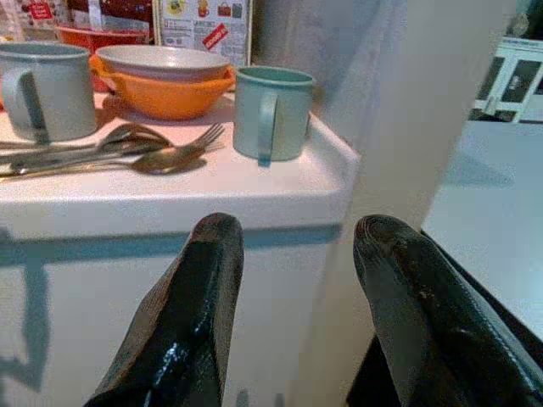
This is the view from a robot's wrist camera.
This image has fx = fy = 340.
quick q: the green mug under 0.1 meters from the cam? Reply YES or NO.
=> NO
